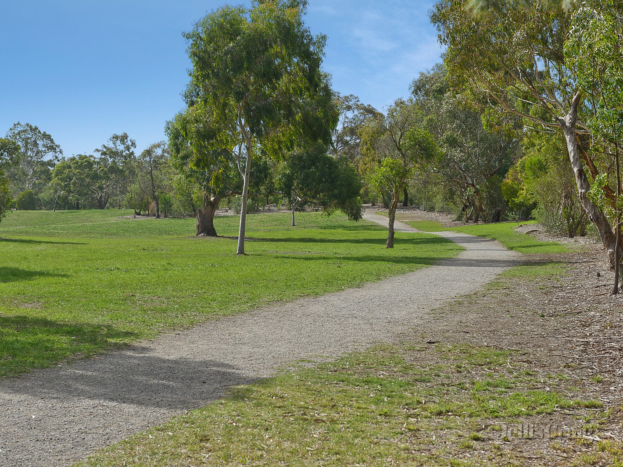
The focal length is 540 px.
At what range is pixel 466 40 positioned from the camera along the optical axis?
658 inches

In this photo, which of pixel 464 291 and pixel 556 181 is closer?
pixel 464 291

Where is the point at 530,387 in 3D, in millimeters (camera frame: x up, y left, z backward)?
(-1788, -2545, -6174)

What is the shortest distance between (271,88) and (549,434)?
2001 centimetres

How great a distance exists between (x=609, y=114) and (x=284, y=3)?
1711cm

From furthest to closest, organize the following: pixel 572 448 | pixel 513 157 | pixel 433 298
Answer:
pixel 513 157 → pixel 433 298 → pixel 572 448

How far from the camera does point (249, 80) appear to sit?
22749mm

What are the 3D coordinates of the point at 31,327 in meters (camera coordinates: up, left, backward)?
(-1.61, 4.79, -9.24)

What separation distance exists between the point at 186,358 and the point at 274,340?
1.63 m

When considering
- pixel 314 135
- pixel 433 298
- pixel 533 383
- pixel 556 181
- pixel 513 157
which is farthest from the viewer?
pixel 513 157

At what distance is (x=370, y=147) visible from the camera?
5353 cm

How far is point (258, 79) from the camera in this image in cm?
2213

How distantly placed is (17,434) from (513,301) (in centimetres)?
1022

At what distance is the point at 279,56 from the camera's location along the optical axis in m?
22.7

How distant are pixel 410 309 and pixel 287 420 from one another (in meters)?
6.67

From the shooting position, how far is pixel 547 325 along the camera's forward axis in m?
9.60

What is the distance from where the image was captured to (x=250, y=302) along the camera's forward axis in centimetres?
1235

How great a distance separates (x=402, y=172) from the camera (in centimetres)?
2563

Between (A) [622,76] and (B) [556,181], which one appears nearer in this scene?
(A) [622,76]

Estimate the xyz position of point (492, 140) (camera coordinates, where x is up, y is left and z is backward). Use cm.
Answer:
(794, -1551, -4562)

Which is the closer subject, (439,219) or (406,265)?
(406,265)

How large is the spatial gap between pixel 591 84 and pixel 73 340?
986 cm

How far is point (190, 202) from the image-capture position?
190ft
